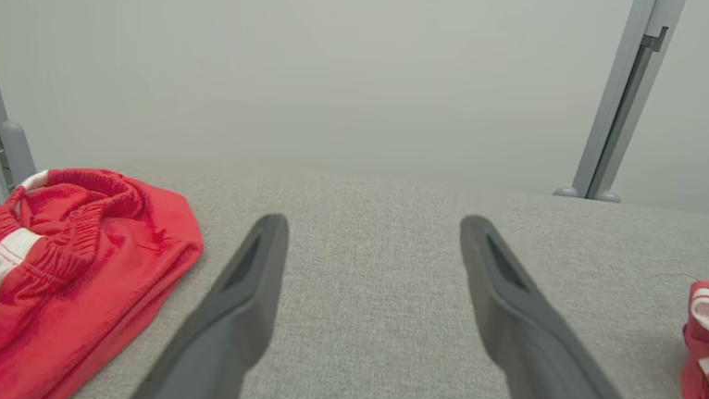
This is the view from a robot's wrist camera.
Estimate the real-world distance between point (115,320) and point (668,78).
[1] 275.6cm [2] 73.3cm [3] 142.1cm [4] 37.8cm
2
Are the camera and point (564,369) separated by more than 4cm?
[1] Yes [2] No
1
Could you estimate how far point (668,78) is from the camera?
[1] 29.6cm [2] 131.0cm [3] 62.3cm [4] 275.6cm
3
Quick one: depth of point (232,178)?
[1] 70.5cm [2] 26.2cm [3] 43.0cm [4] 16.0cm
3
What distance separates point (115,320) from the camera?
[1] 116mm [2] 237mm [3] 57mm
2
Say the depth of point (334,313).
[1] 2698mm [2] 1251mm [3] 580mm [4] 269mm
4
